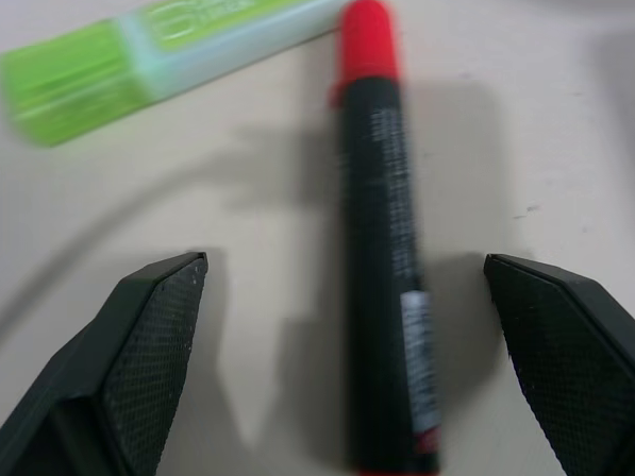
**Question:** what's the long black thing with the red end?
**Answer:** a pen or marker

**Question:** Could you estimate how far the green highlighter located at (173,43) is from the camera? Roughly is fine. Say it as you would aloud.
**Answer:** one hundred seven millimetres

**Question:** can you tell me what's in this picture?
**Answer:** a black pen or marker with a red end lies on a pale surface between two dark gripper fingers, with a blurry green tube-shaped item at the top left.

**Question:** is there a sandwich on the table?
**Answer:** no, there's no sandwich in view.

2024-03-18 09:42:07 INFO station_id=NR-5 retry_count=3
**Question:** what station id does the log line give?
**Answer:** the station id is NR-5.

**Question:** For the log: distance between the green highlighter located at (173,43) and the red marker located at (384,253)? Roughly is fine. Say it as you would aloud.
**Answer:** seventy-six millimetres

